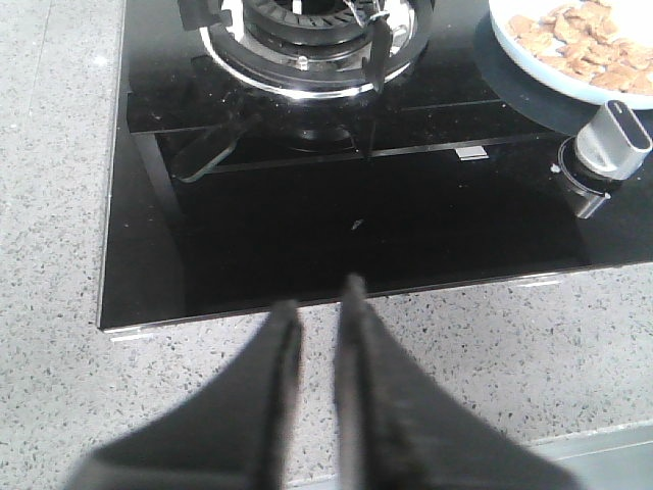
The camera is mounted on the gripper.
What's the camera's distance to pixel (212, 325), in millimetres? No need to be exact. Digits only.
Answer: 268
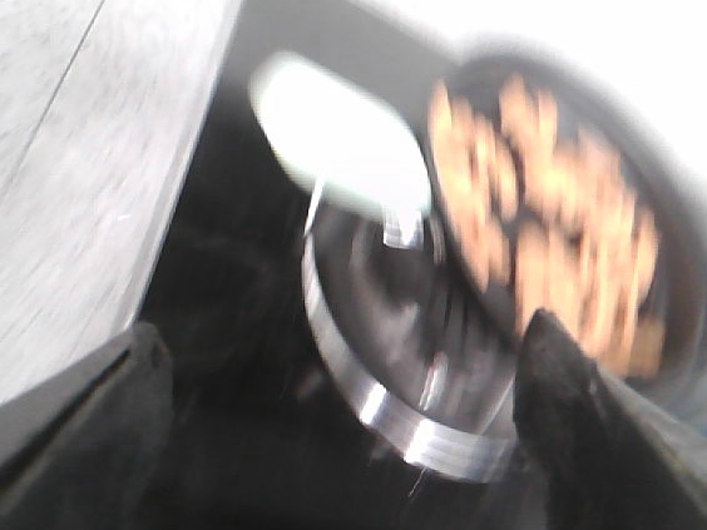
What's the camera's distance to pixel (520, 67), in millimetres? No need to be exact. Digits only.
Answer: 298
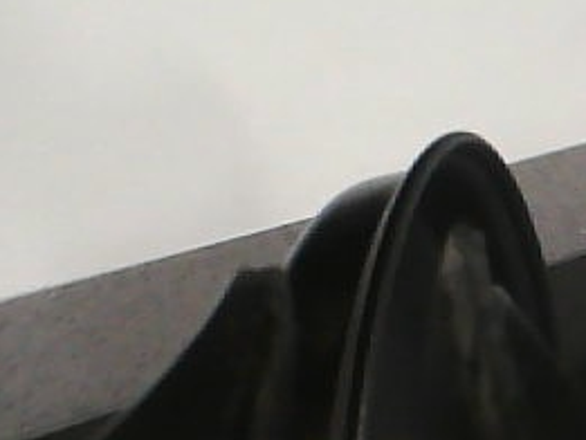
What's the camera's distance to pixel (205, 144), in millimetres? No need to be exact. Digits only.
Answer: 596
